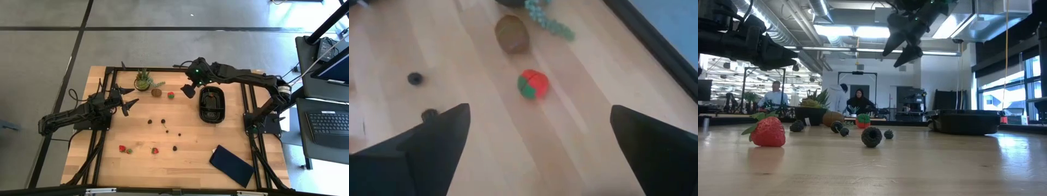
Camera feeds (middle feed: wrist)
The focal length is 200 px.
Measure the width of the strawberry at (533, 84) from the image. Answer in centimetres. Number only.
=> 4.7
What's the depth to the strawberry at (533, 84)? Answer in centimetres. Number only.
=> 28.5
